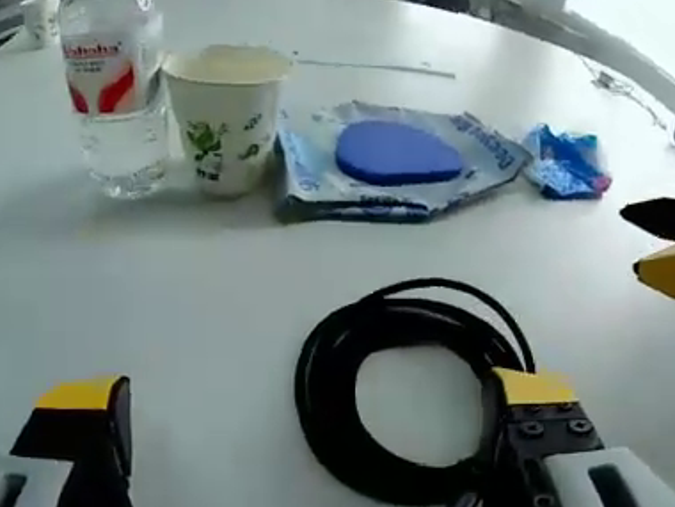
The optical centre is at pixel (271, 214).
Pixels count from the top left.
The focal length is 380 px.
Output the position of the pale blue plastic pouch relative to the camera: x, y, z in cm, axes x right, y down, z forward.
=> (2.0, -1.9, 23.7)
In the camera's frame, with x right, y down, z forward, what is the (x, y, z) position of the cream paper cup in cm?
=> (-3.4, -5.4, 19.5)
